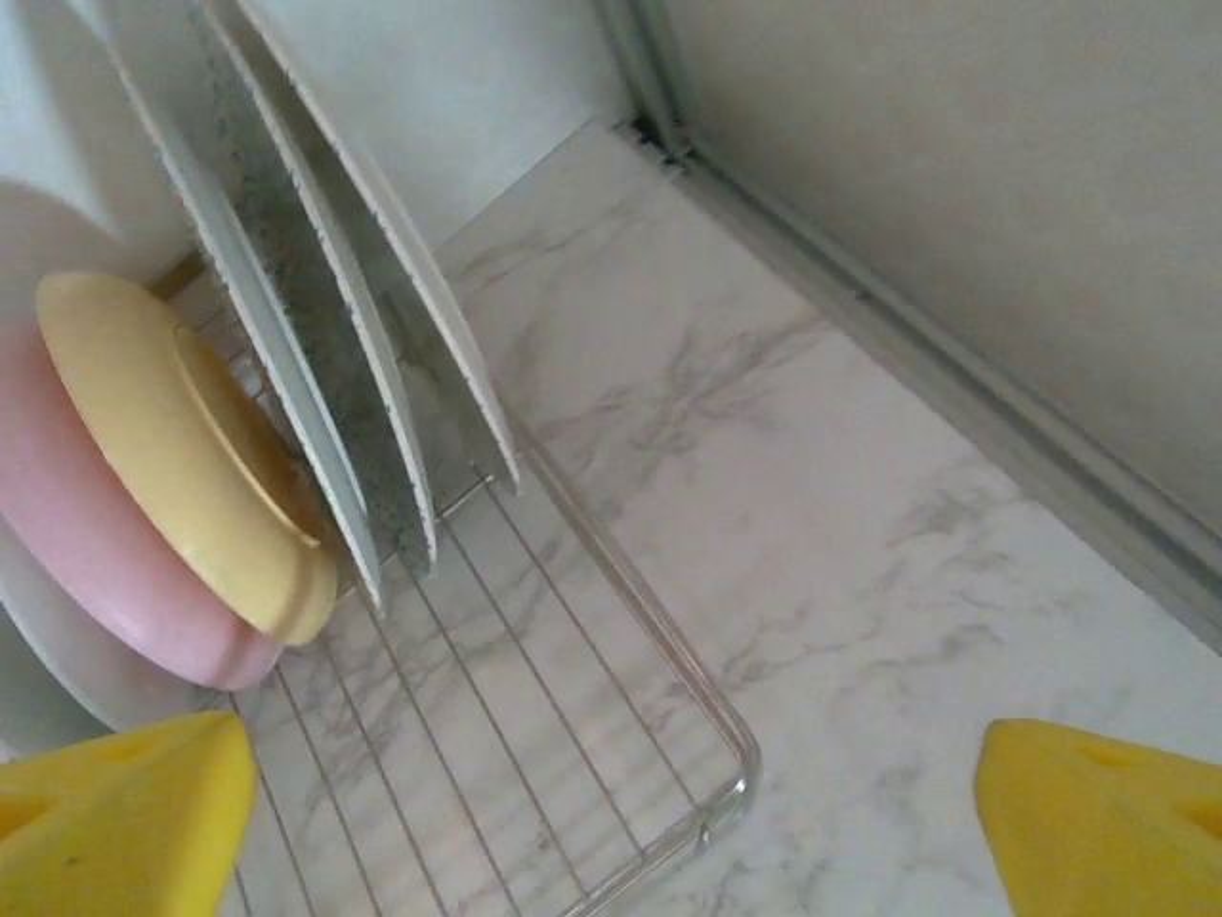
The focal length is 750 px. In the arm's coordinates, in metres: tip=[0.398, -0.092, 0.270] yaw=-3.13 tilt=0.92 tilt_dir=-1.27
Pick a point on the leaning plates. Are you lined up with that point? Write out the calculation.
Leaning plates: pixel (193, 461)
Spot straight below the gripper: (832, 798)
Gap right in the picture ≈ -0.198 m
Gap up in the picture ≈ 0.109 m
Picture right, in the arm's axes = (cos(yaw), sin(yaw)) = (cos(-3.13), sin(-3.13)) = (-1.000, -0.012)
Picture up, in the arm's axes = (-sin(yaw), cos(yaw)) = (0.012, -1.000)
Move = gap right × picture right + gap up × picture up = -0.198 × (-1.000, -0.012) + 0.109 × (0.012, -1.000) = (0.199, -0.107) m
New position = tip + move = (0.398, -0.092) + (0.199, -0.107) = (0.597, -0.199) m
Distance to move = √(0.199² + (-0.107)²) = 0.226 m
Lined up (within 0.02 m)? 0.226 ≥ 0.02, so no
